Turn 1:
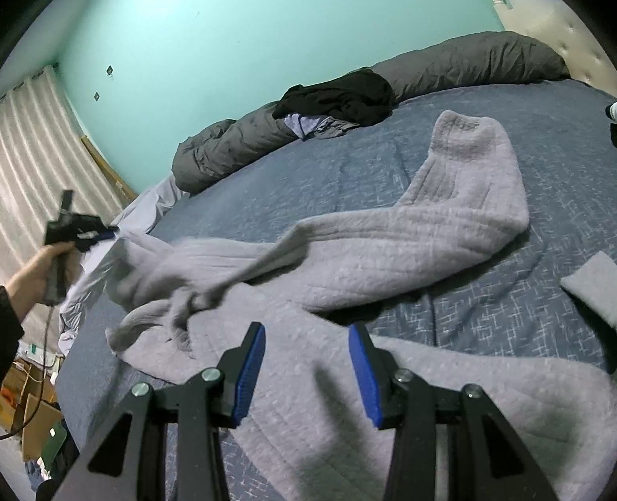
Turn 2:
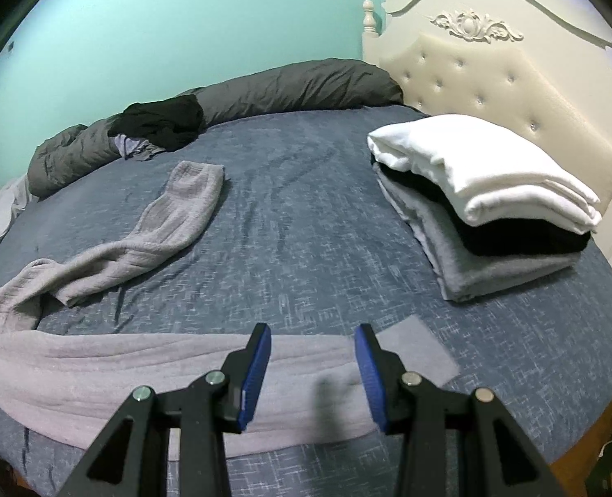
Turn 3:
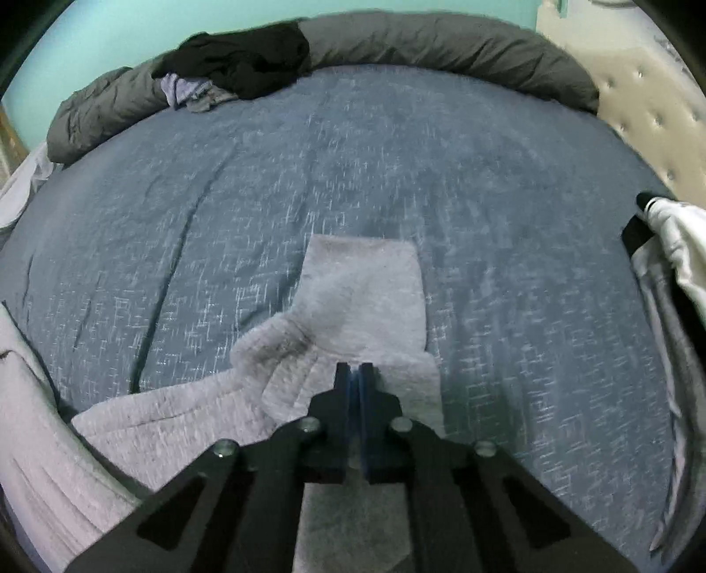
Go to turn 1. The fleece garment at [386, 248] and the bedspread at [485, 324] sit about 9.9cm from each other.
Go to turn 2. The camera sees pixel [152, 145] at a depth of 71.4cm.
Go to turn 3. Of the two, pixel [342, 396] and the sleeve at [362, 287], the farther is the sleeve at [362, 287].
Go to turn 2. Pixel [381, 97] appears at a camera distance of 79.5cm.
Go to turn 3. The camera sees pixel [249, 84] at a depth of 36.8cm.
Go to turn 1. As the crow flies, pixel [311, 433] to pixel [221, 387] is 7.6cm.
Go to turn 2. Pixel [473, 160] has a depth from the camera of 14.8cm.
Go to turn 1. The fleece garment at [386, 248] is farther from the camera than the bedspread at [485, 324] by 5.2cm.
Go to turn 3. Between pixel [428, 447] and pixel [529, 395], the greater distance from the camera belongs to pixel [529, 395].
